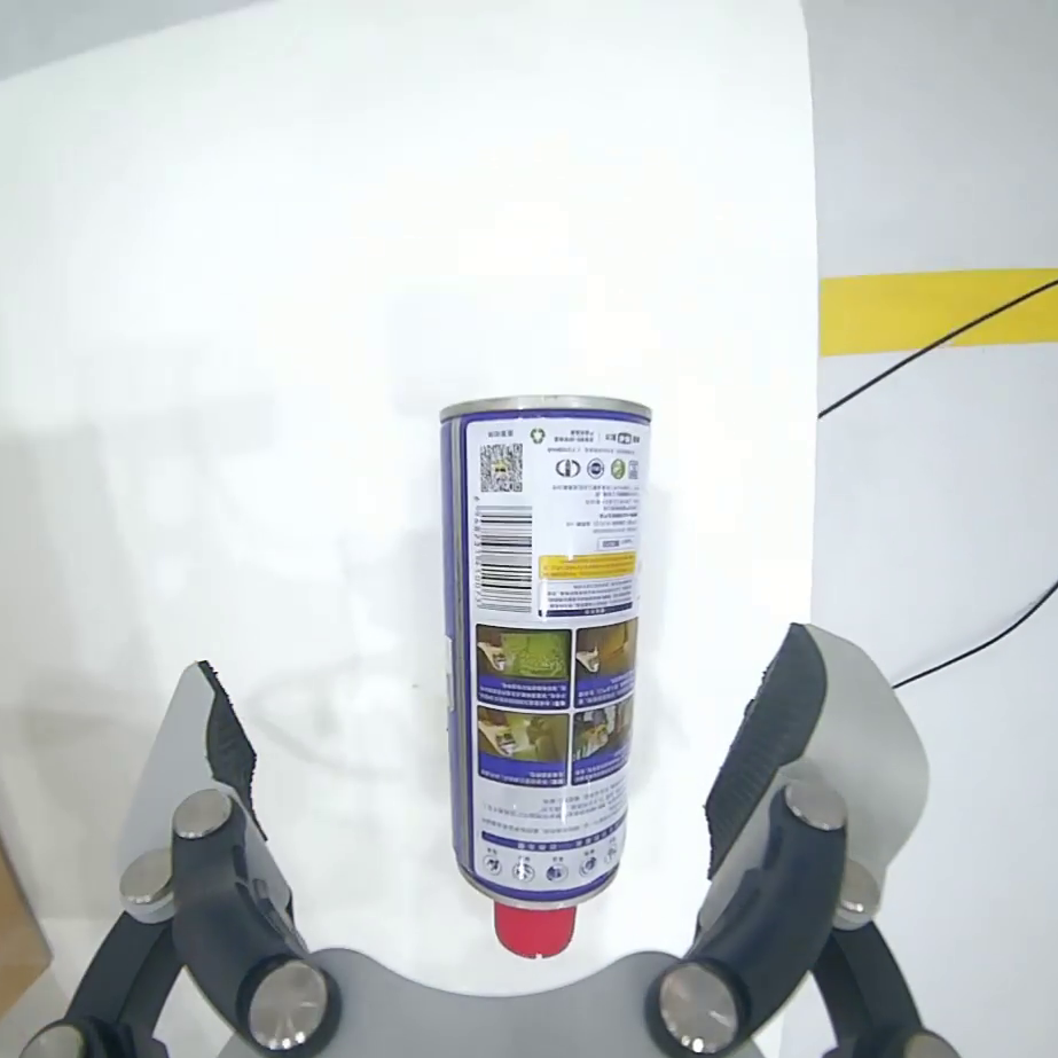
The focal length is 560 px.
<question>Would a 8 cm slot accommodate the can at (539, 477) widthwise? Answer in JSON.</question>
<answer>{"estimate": true}</answer>
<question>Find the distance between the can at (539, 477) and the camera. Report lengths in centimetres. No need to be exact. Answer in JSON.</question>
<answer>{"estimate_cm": 15}</answer>
